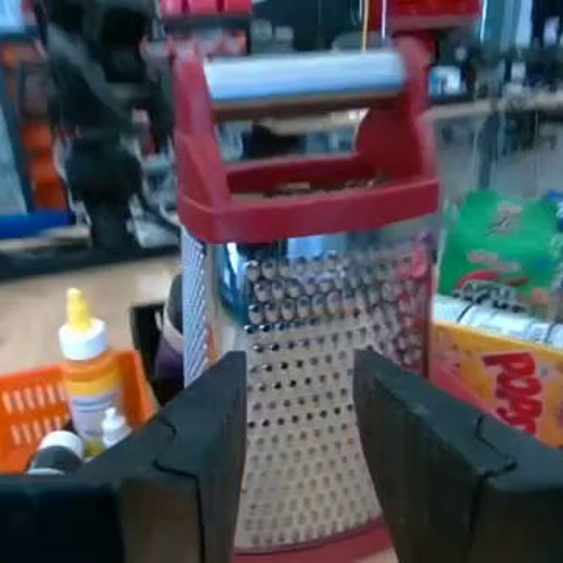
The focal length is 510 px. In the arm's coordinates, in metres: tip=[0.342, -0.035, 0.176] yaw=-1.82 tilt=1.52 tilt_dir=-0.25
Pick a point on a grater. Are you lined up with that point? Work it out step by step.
Grater: at (307, 235)
Going straight down, the gripper lands: below the image
Offset right in the image ≈ 0.012 m
Offset up in the image ≈ 0.099 m
Image right, in the arm's axes = (cos(yaw), sin(yaw)) = (cos(-1.82), sin(-1.82)) = (-0.247, -0.969)
Image up, in the arm's axes = (-sin(yaw), cos(yaw)) = (0.969, -0.247)
Move = offset right × image right + offset up × image up = 0.012 × (-0.247, -0.969) + 0.099 × (0.969, -0.247) = (0.093, -0.036) m
Goal = tip + move = (0.342, -0.035) + (0.093, -0.036) = (0.435, -0.071) m
Distance to move = √(0.093² + (-0.036)²) = 0.100 m
Lined up (within 0.02 m)? 0.100 ≥ 0.02, so no
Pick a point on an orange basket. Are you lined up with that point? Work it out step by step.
Orange basket: at (13, 408)
Going straight down, the gripper lands: below the image
Offset right in the image ≈ -0.180 m
Offset up in the image ≈ 0.188 m
Image right, in the arm's axes = (cos(yaw), sin(yaw)) = (cos(-1.82), sin(-1.82)) = (-0.247, -0.969)
Image up, in the arm's axes = (-sin(yaw), cos(yaw)) = (0.969, -0.247)
Move = offset right × image right + offset up × image up = -0.180 × (-0.247, -0.969) + 0.188 × (0.969, -0.247) = (0.227, 0.128) m
Goal = tip + move = (0.342, -0.035) + (0.227, 0.128) = (0.569, 0.093) m
Distance to move = √(0.227² + 0.128²) = 0.261 m
Lined up (within 0.02 m)? 0.261 ≥ 0.02, so no
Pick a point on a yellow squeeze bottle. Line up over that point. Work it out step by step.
Yellow squeeze bottle: at (93, 374)
Going straight down, the gripper lands: below the image
Offset right in the image ≈ -0.111 m
Offset up in the image ≈ 0.165 m
Image right, in the arm's axes = (cos(yaw), sin(yaw)) = (cos(-1.82), sin(-1.82)) = (-0.247, -0.969)
Image up, in the arm's axes = (-sin(yaw), cos(yaw)) = (0.969, -0.247)
Move = offset right × image right + offset up × image up = -0.111 × (-0.247, -0.969) + 0.165 × (0.969, -0.247) = (0.187, 0.067) m
Goal = tip + move = (0.342, -0.035) + (0.187, 0.067) = (0.529, 0.032) m
Distance to move = √(0.187² + 0.067²) = 0.199 m
Lined up before the move (within 0.02 m)? 0.199 ≥ 0.02, so no
